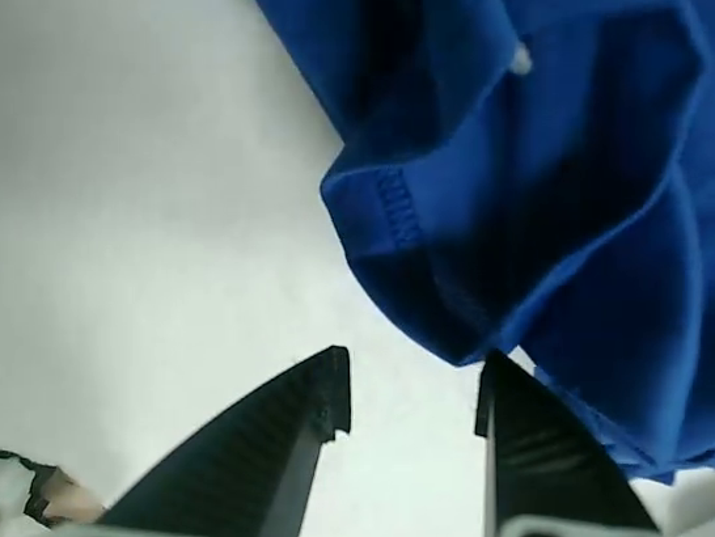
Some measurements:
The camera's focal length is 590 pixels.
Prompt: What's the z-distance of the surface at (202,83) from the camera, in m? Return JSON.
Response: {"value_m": 0.136}

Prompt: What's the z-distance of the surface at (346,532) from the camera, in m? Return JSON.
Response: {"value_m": 0.201}

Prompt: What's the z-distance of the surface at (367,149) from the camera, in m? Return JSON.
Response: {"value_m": 0.113}

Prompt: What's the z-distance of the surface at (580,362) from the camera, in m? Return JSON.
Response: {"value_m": 0.127}

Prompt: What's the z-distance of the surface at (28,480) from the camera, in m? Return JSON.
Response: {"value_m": 0.209}

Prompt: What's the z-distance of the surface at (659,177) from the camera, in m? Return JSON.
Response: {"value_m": 0.108}

